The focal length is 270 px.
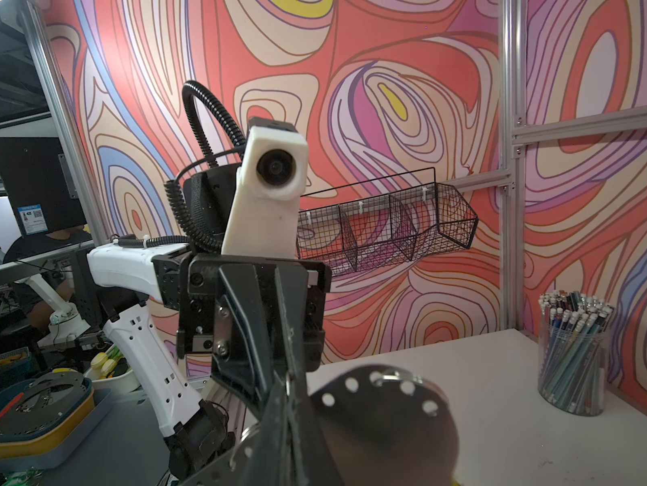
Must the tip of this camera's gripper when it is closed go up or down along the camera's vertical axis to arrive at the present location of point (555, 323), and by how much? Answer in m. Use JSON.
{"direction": "down", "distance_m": 0.078}

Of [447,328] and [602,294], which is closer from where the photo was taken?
[602,294]

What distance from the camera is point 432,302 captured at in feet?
2.629

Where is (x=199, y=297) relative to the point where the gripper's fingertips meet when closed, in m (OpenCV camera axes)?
(-0.066, -0.017, 0.074)

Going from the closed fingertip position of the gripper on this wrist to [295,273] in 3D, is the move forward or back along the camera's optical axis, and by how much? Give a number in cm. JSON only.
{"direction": "forward", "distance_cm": 6.7}

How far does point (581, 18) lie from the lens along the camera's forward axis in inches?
22.49

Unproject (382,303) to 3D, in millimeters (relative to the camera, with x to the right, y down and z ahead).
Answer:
(153, 157, 782)

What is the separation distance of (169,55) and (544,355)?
0.965 metres

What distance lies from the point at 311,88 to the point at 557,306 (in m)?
0.625

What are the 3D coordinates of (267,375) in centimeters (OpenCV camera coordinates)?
(-2.2, 4.7, 10.2)

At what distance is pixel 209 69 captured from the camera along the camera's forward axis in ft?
1.956

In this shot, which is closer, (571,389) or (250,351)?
(250,351)

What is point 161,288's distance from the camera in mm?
269

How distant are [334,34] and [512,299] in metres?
0.772

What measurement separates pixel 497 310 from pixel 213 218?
2.808 ft

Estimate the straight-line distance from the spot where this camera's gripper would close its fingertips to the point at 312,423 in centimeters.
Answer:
2.4

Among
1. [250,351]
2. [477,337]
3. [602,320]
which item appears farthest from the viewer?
[477,337]

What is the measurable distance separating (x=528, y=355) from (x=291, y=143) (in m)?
0.782

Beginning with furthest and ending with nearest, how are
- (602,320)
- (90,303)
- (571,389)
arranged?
1. (571,389)
2. (602,320)
3. (90,303)

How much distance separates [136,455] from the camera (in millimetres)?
516

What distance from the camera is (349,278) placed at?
2.475 feet

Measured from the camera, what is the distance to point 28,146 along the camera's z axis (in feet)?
1.887

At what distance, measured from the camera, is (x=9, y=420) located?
513 mm

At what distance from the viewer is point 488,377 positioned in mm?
643

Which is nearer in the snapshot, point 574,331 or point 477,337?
point 574,331

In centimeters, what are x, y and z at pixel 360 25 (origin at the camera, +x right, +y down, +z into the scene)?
(7.8, -46.0, 63.1)

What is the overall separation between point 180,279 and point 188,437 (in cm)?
36.6
